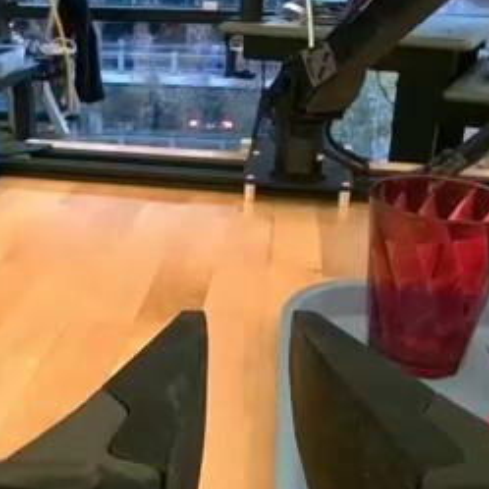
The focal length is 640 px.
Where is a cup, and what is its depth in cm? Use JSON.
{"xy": [423, 279], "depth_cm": 38.0}
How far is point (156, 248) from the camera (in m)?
0.597
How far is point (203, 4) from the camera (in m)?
3.333
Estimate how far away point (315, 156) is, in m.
0.735
